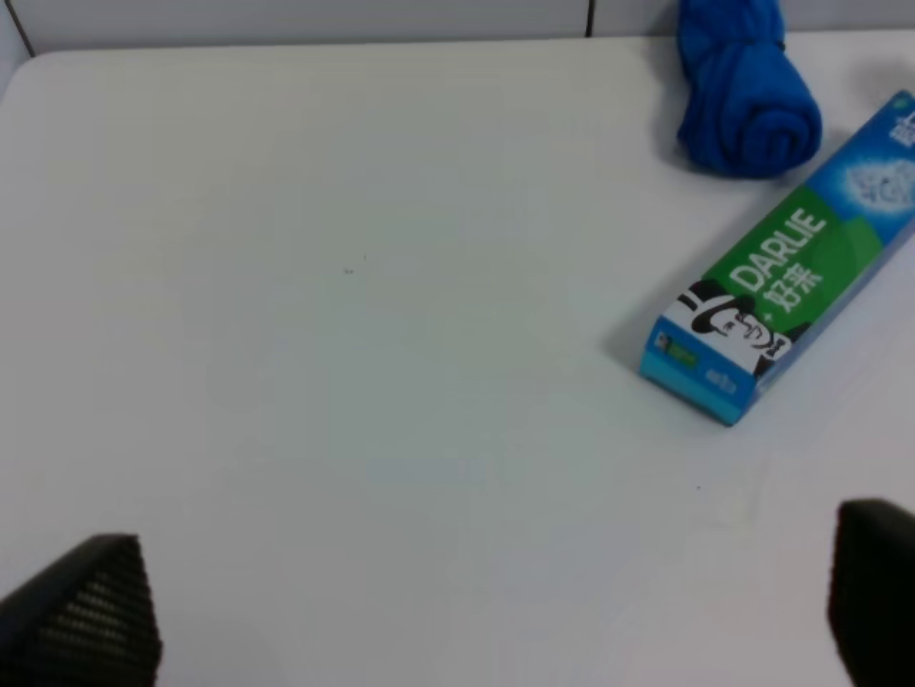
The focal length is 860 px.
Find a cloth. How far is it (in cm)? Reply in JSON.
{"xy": [748, 88], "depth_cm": 50.0}
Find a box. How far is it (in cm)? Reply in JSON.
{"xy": [778, 286], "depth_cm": 42.5}
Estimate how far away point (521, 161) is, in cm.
55.0
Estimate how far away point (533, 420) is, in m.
0.429
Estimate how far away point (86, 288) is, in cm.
48.3
